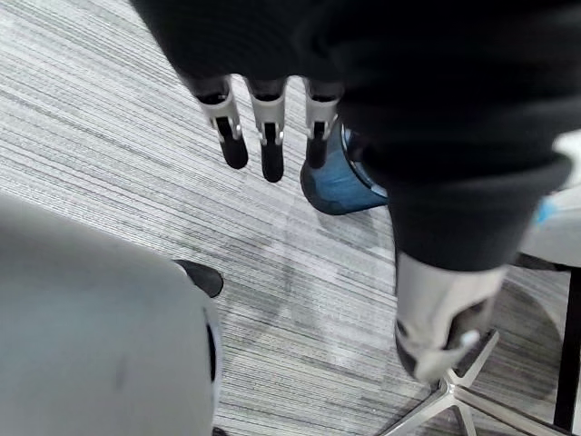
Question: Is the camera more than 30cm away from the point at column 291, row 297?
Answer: yes

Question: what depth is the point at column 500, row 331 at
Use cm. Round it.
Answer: 76cm

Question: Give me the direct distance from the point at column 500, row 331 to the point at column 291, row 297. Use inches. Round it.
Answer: 24in

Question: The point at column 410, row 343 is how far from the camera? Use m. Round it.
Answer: 0.08m

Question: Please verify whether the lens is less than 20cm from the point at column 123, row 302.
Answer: yes

